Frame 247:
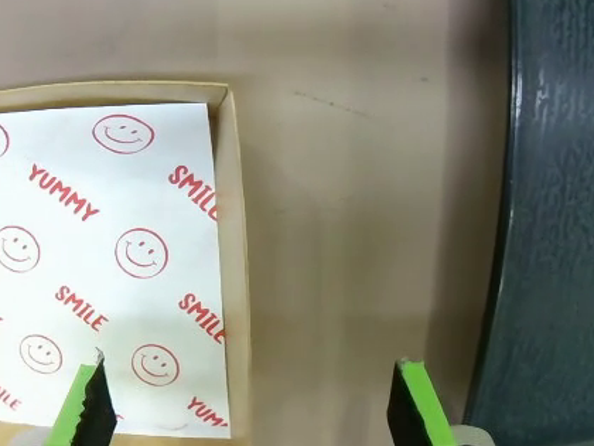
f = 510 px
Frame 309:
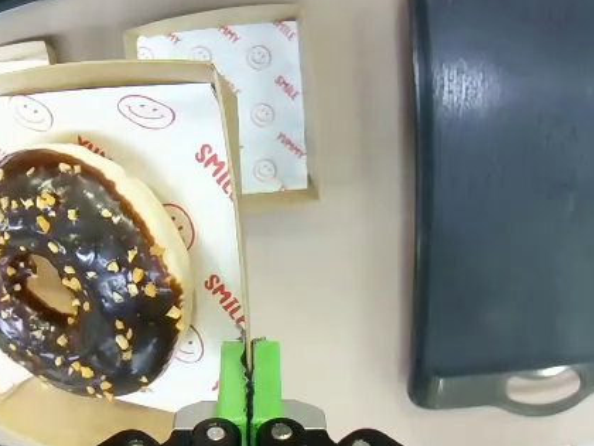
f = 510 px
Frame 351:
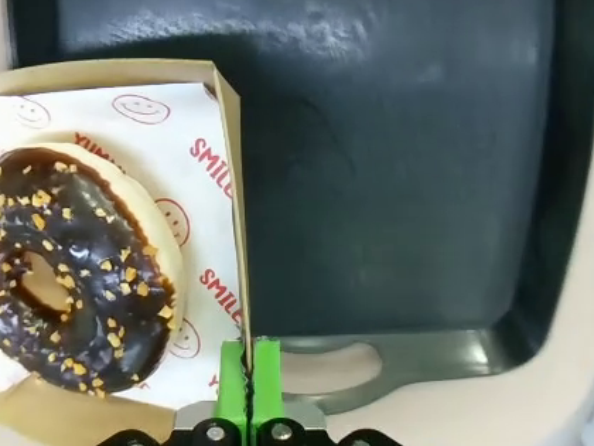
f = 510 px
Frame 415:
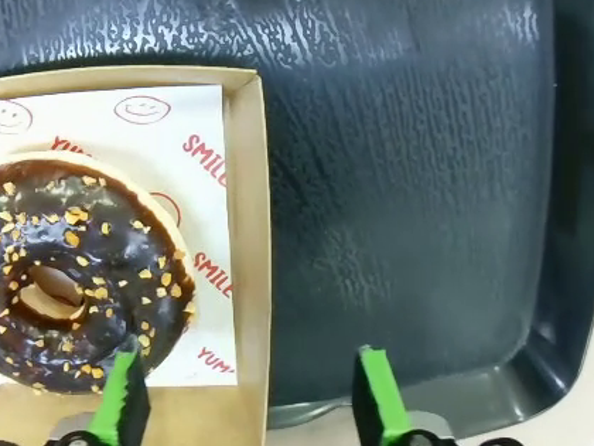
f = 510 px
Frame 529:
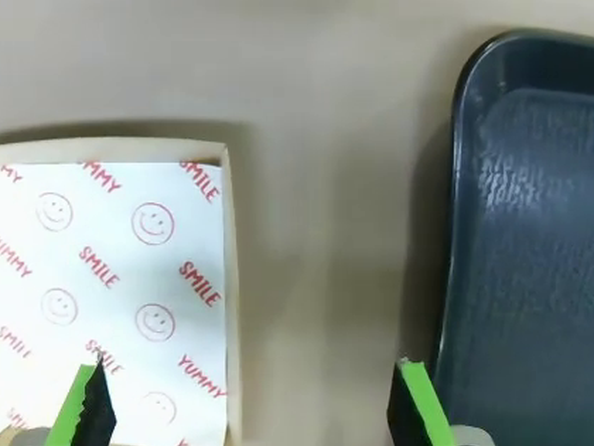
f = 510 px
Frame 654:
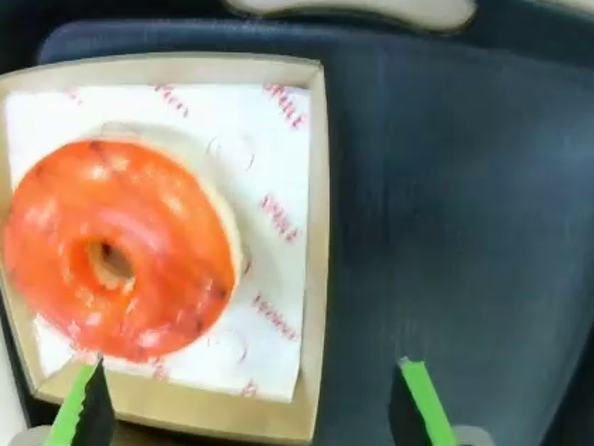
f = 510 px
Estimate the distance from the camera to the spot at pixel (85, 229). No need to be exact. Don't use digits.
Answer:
seventeen centimetres
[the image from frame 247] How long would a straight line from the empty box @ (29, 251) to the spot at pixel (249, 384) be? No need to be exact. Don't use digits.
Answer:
nine centimetres
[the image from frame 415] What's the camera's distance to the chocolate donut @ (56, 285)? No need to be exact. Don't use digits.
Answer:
fifteen centimetres
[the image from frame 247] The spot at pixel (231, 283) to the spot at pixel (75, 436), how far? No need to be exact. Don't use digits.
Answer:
eight centimetres
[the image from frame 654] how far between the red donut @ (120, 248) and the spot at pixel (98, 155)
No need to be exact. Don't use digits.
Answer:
three centimetres
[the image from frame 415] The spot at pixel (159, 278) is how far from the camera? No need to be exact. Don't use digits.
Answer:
fourteen centimetres
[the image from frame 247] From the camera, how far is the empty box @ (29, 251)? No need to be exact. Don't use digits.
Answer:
fifteen centimetres
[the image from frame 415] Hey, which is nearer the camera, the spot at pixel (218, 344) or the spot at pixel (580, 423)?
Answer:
the spot at pixel (218, 344)
